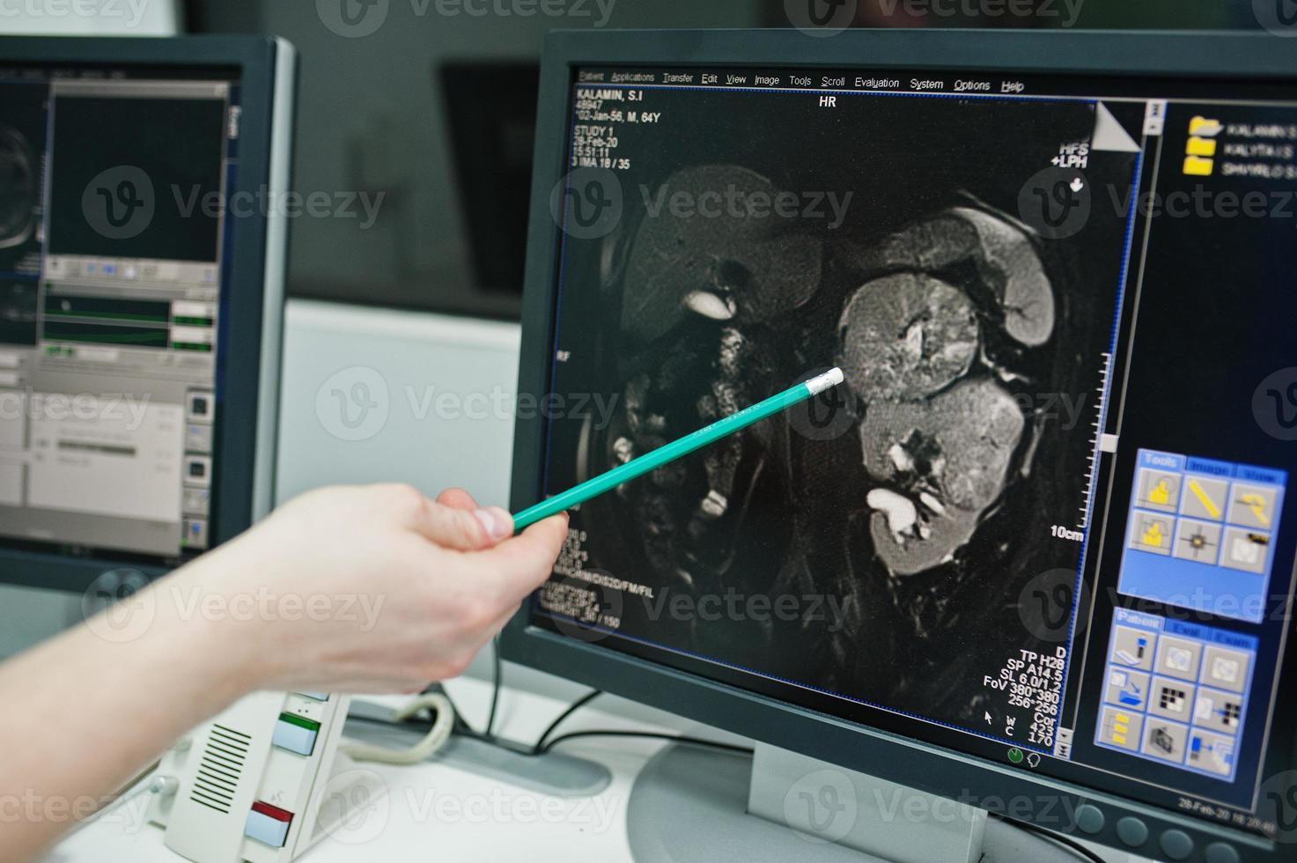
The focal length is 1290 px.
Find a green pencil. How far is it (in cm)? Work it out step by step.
Position in the image: (677, 449)
Edge pixels: (514, 525), (841, 374)
Span in pixels = sqrt((841 - 514)**2 + (525 - 374)**2) = 360 px
True span ~ 14.5 cm
Depth = focal length * true span / span in pixels = 1290 * 14.5 / 360 = 52.0 cm
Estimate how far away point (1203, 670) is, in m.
0.47
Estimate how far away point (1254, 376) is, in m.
0.46
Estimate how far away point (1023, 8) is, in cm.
64.4
